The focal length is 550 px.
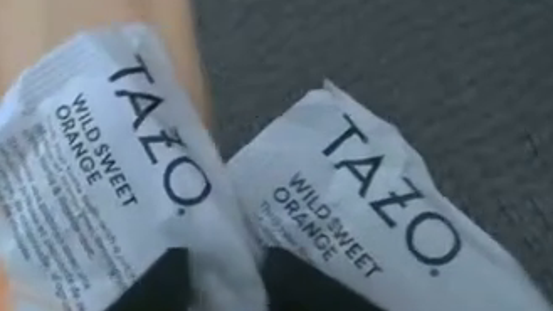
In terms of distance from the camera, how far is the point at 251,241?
0.10 m

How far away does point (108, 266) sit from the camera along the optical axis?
10.1 centimetres

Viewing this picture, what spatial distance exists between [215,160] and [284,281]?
0.094ft

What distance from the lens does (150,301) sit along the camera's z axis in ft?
0.25

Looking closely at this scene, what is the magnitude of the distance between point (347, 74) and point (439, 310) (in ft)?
0.15

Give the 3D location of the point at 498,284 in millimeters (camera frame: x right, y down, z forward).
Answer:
(39, 23, 104)

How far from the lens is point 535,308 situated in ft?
0.34

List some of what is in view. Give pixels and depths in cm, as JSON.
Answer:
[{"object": "orange-and-white Tazo sachet", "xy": [78, 217], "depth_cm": 10.2}]

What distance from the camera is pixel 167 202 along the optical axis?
0.336ft

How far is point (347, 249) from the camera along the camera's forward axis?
10.4 centimetres

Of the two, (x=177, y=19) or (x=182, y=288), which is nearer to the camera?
(x=182, y=288)

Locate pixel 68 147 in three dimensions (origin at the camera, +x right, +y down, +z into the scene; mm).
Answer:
(-41, -2, 103)

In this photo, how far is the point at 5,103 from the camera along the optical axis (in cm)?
10.8

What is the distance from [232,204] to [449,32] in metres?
0.05

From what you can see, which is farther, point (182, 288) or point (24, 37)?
point (24, 37)

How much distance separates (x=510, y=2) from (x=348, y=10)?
30 mm

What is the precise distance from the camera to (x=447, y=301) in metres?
0.10

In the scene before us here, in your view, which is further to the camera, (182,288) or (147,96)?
(147,96)
